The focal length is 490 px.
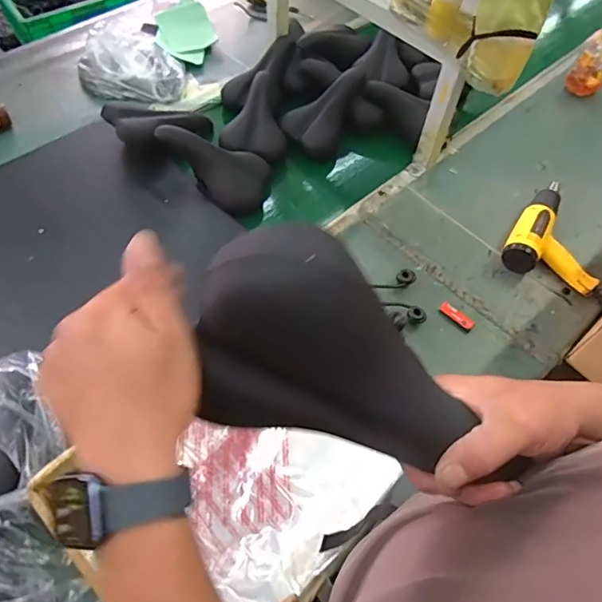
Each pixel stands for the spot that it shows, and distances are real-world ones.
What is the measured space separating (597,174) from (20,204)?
1326 millimetres

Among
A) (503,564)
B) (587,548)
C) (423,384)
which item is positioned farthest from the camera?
(423,384)

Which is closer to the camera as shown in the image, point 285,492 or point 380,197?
point 285,492

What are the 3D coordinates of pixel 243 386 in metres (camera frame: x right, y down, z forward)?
(-0.037, 0.055, 0.315)

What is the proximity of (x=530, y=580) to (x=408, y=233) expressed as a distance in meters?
0.902

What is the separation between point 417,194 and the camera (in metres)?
1.156

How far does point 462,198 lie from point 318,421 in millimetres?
1005

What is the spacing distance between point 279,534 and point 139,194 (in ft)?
2.436

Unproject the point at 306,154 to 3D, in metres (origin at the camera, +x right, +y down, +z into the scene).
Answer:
(0.015, -0.365, 1.228)

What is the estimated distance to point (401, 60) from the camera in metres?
1.348

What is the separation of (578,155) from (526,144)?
0.136 meters

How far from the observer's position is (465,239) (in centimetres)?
108.8

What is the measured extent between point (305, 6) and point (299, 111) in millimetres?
613

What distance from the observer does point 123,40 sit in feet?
4.442

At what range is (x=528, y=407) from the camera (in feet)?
1.051

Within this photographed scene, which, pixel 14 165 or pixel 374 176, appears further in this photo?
pixel 374 176

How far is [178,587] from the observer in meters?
0.267

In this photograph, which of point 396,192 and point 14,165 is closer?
point 14,165

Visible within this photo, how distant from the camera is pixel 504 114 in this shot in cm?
131.6

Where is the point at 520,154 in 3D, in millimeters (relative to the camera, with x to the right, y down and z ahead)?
(556, -370, 1239)

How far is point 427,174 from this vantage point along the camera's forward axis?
120.5 cm

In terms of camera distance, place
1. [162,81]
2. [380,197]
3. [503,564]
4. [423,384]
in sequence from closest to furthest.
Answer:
[503,564]
[423,384]
[380,197]
[162,81]

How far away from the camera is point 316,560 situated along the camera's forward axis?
0.666 metres
